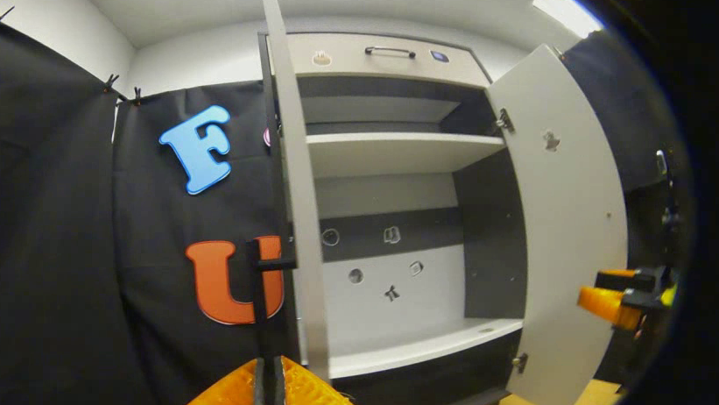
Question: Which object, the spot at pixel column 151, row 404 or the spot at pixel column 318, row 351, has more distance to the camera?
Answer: the spot at pixel column 151, row 404

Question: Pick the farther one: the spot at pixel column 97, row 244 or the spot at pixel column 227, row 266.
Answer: the spot at pixel column 227, row 266

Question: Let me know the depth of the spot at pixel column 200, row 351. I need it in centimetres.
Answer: 55.9 cm

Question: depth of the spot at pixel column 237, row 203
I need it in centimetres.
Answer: 75.2 cm

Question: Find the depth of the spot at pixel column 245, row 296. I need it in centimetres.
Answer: 67.1 cm

